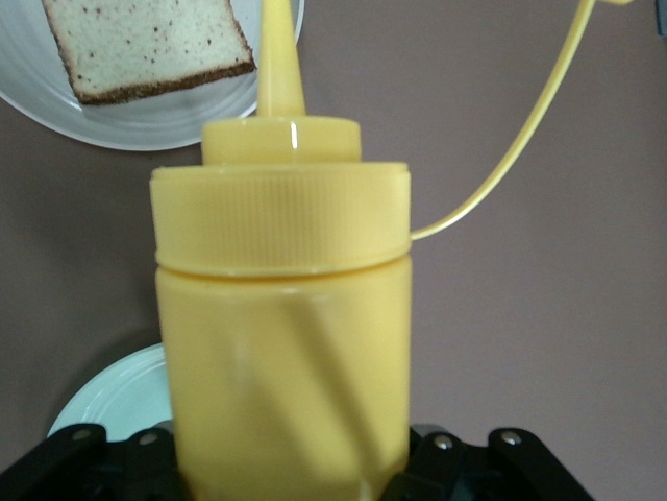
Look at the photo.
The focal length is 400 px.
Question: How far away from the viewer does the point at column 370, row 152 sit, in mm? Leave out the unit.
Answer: 297

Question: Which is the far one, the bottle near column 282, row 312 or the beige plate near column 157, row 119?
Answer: beige plate

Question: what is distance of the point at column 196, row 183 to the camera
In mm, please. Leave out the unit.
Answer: 69

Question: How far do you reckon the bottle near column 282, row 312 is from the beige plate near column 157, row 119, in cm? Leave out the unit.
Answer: 22.9

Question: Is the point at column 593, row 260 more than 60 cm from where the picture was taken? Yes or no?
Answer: No.

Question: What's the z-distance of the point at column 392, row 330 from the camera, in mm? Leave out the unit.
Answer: 82

